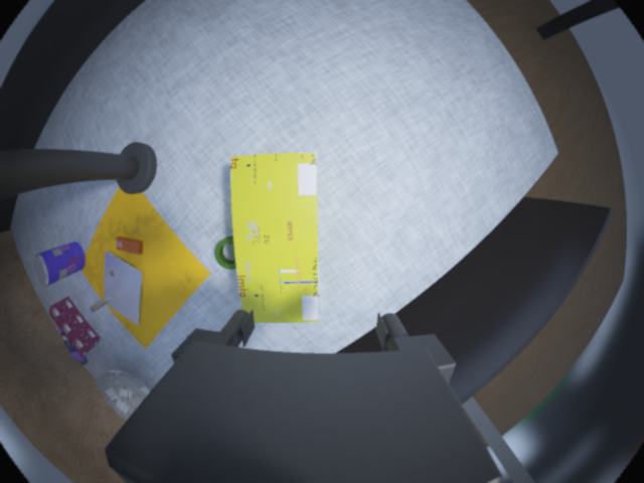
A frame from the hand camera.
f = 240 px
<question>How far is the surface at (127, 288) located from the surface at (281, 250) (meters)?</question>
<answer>0.344 m</answer>
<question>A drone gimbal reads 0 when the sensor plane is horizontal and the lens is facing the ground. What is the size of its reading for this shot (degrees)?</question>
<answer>12°</answer>
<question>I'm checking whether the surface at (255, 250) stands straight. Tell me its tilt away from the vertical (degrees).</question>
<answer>90°</answer>
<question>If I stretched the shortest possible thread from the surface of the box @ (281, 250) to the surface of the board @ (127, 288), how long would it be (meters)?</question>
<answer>0.215 m</answer>
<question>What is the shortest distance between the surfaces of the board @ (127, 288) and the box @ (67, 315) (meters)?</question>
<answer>0.143 m</answer>
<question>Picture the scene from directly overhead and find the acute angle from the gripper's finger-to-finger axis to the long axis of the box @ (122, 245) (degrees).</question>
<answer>8°</answer>
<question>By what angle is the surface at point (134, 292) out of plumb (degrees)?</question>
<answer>89°</answer>
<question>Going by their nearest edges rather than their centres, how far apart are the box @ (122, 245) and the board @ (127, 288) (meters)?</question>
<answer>0.016 m</answer>
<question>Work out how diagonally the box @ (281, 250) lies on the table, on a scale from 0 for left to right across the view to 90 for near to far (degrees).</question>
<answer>89°</answer>
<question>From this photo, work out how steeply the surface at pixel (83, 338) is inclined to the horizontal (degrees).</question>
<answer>90°</answer>
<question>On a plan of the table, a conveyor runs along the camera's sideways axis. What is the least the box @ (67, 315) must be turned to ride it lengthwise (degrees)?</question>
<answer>46°</answer>
